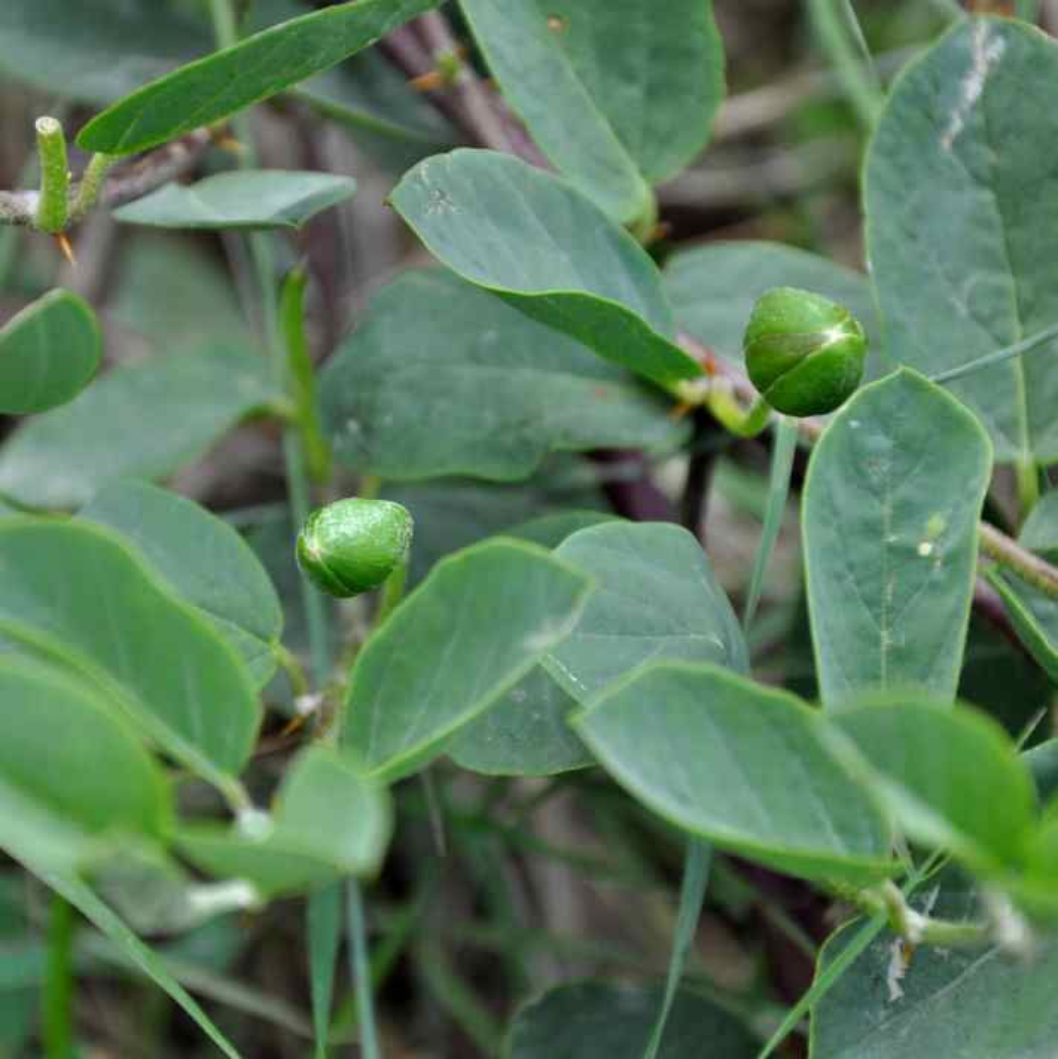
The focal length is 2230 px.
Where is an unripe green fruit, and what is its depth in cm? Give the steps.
Position in the image: (804, 351)
Endpoints: (765, 292), (837, 406)
Span in the image = √((837 − 765)² + (406 − 292)²) = 135 px
True span ≈ 1.4 cm
Distance = focal length × true span / span in the image = 2230 × 1.4 / 135 = 23.1 cm
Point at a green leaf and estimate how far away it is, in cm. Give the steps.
Position in the image: (475, 388)
Endpoints: (326, 371), (686, 427)
Span in the image = √((686 − 326)² + (427 − 371)²) = 364 px
True span ≈ 4.7 cm
Distance = focal length × true span / span in the image = 2230 × 4.7 / 364 = 28.8 cm
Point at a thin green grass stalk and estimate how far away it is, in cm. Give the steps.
Position in the image: (773, 510)
Endpoints: (747, 631), (790, 420)
Span in the image = √((790 − 747)² + (631 − 420)²) = 215 px
True span ≈ 2.4 cm
Distance = focal length × true span / span in the image = 2230 × 2.4 / 215 = 24.9 cm
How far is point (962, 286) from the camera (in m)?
0.262
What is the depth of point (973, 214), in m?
0.260
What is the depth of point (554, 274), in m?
0.240
